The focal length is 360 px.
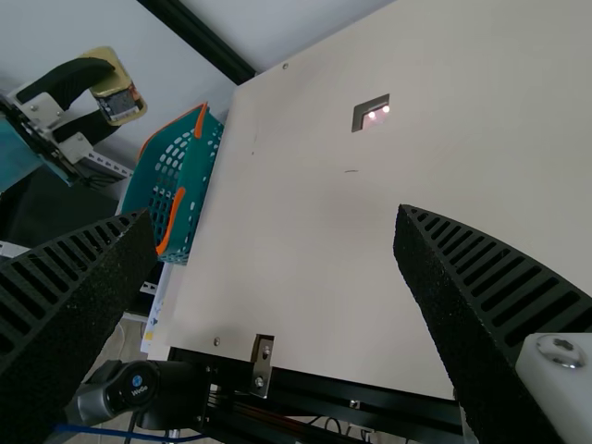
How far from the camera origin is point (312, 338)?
477mm

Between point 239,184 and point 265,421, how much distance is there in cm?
42.1

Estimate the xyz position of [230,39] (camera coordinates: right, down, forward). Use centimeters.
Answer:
(-14.7, -40.8, 80.7)

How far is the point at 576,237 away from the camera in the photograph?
12.97 inches

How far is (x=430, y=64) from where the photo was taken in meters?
0.51

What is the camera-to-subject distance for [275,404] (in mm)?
490

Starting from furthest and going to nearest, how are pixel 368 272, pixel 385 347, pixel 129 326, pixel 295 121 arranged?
pixel 129 326, pixel 295 121, pixel 368 272, pixel 385 347

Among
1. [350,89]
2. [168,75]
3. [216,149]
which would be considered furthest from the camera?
[168,75]

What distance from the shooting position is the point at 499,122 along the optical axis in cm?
41.8

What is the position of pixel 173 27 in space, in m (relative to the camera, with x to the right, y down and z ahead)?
(-0.256, -0.404, 0.747)

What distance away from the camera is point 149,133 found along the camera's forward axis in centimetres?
125.6

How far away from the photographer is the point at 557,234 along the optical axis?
0.34 meters

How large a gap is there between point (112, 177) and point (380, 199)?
1.23 metres

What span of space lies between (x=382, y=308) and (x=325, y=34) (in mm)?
596

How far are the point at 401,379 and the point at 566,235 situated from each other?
21.4cm

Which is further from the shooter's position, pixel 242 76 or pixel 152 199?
pixel 152 199

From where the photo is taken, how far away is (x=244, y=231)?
0.66 m

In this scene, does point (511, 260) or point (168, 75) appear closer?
point (511, 260)

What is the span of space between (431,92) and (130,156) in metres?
1.26

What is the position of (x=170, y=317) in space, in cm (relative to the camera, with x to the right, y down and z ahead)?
(-25.4, 19.4, 73.0)

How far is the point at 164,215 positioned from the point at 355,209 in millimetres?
621

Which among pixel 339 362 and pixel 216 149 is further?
pixel 216 149

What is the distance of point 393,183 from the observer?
1.583 ft
